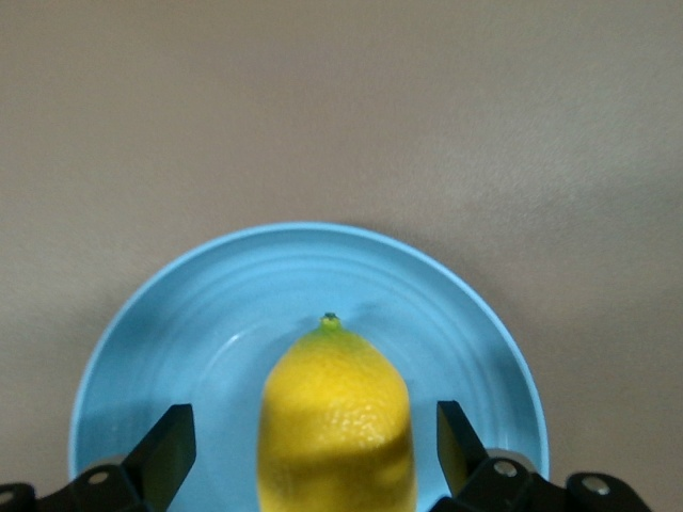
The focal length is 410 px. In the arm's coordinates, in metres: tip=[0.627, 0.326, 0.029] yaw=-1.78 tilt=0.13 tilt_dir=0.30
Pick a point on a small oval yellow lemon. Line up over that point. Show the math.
Small oval yellow lemon: pixel (336, 421)
Spot straight below the gripper: (316, 407)
Offset right in the picture ≈ 0.010 m
Offset up in the picture ≈ 0.006 m, after correcting for the viewing angle (in raw pixels, the point is below the landing spot)
Picture right, in the arm's axes = (cos(yaw), sin(yaw)) = (cos(-1.78), sin(-1.78)) = (-0.208, -0.978)
Picture up, in the arm's axes = (-sin(yaw), cos(yaw)) = (0.978, -0.208)
Move = offset right × picture right + offset up × picture up = 0.010 × (-0.208, -0.978) + 0.006 × (0.978, -0.208) = (0.004, -0.011) m
Goal = tip + move = (0.627, 0.326) + (0.004, -0.011) = (0.631, 0.315) m
Distance to move = √(0.004² + (-0.011)²) = 0.012 m
Lined up before moving (within 0.02 m)? 0.012 < 0.02, so yes
